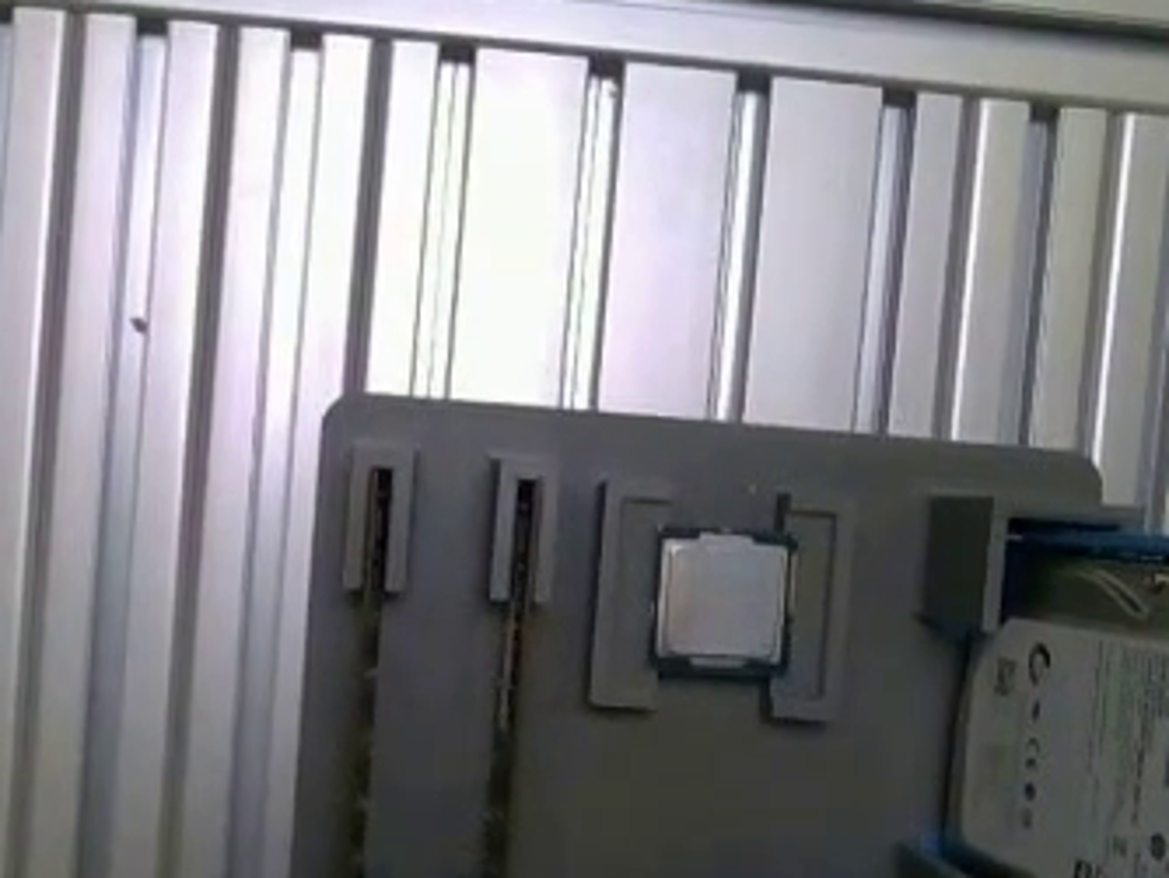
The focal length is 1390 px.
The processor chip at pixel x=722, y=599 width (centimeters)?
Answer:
3.3
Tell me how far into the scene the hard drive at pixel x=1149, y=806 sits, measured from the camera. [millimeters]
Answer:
274
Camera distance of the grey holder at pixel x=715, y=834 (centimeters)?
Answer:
36.4
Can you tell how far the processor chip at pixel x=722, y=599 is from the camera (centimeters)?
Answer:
34.9
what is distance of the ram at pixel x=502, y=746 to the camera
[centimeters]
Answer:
35.6
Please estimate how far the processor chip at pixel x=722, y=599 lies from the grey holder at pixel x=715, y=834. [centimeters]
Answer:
6.4
